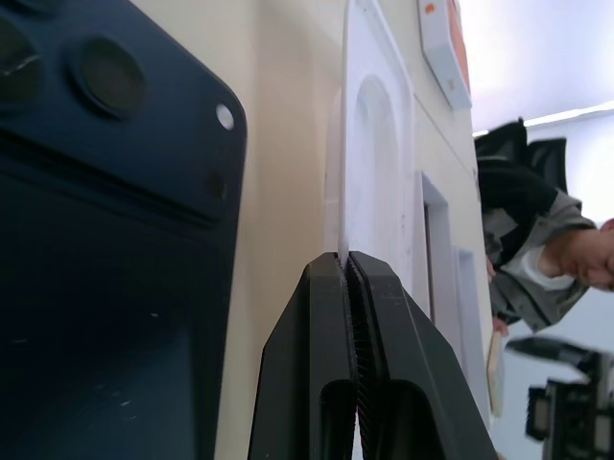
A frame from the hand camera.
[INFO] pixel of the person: <542, 259>
